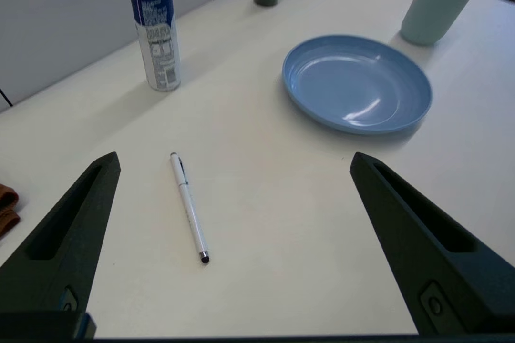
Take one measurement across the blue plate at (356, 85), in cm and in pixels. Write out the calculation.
True size ≈ 20.0 cm
Edge pixels: (283, 66), (430, 103)
Apparent size = sqrt((430 - 283)^2 + (103 - 66)^2) = 152 px
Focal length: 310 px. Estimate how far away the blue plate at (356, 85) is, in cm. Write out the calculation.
Distance = focal length * true size / apparent size = 310 * 20.0 / 152 = 40.8 cm
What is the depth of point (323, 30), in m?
0.532
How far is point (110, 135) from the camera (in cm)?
40.1
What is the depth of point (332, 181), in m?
0.361
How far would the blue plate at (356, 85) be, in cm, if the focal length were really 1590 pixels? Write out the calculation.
Distance = focal length * true size / apparent size = 1590 * 20.0 / 152 = 209.2 cm
